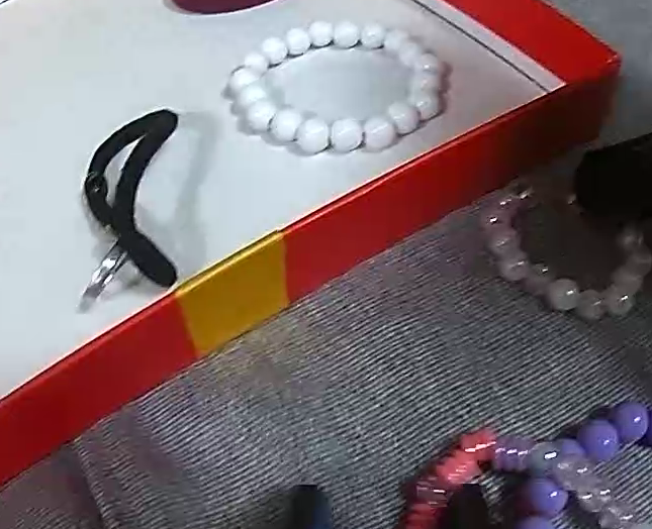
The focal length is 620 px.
depth offset the surface at (115, 110) relative to the surface at (623, 382)	7.0 cm
straight-line distance the surface at (623, 382) to the surface at (612, 51)	9.9 cm
closer to camera (the surface at (380, 137) vs the surface at (144, 371))	the surface at (144, 371)
Euclidean distance the surface at (90, 110) to the surface at (380, 137)	10.5 cm
the surface at (144, 371) distance from the surface at (115, 110)	10.8 cm
sensor-to-surface at (352, 520) distance	12.0 cm
